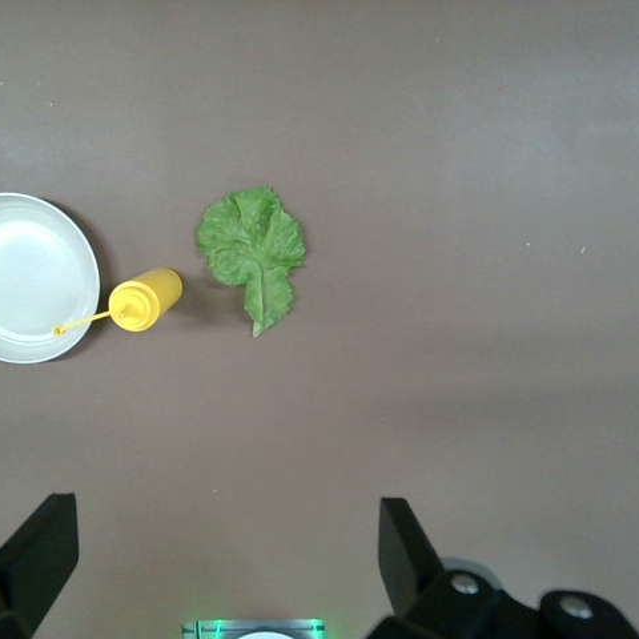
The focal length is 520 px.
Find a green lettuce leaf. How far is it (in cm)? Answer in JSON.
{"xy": [250, 242], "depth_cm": 58.8}
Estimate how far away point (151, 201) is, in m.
0.60
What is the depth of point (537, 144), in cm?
57.6
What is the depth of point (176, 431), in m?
0.65
